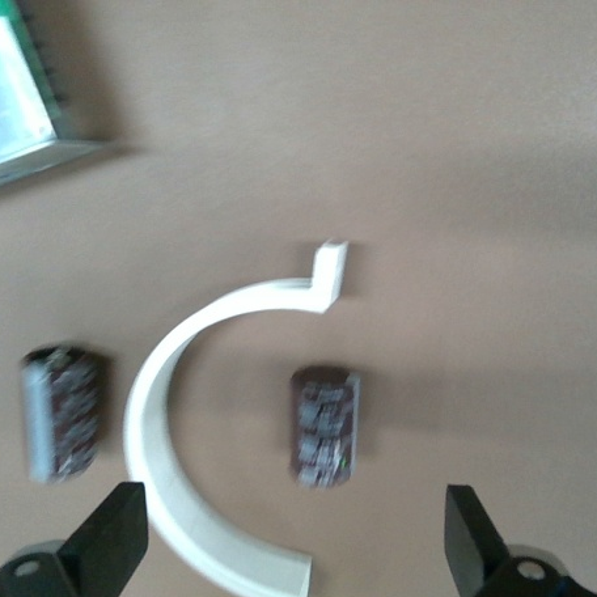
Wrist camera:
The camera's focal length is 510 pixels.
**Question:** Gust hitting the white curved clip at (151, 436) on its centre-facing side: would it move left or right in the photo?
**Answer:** left

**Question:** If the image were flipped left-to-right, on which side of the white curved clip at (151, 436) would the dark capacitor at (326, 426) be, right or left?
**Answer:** left

